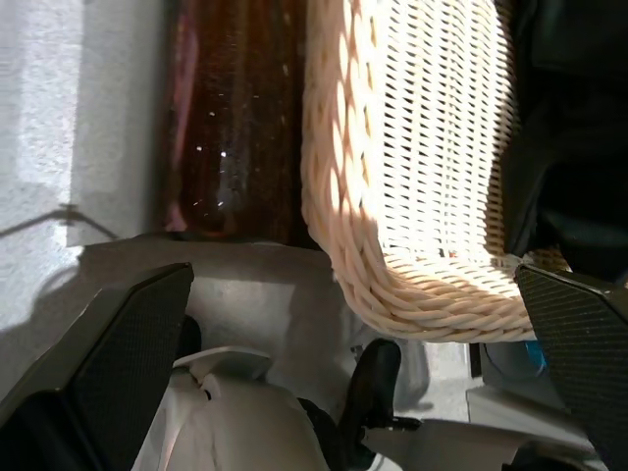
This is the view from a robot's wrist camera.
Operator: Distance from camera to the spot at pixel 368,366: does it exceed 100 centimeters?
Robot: no
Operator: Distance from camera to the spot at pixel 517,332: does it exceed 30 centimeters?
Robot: no
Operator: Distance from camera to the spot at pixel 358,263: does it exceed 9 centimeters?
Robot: yes
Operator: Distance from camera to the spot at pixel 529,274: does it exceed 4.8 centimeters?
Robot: yes
